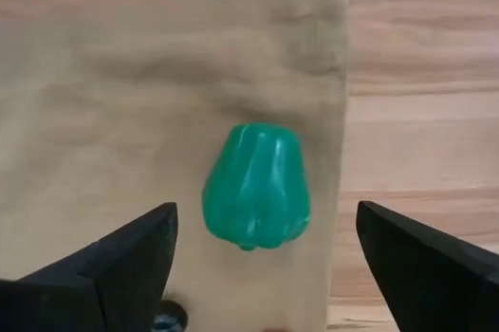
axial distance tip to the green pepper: 0.024 metres
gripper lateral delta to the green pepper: left 0.004 metres
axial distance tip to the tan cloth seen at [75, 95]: 0.059 metres
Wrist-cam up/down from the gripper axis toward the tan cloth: up
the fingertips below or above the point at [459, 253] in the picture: above
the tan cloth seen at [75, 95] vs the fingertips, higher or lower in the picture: higher
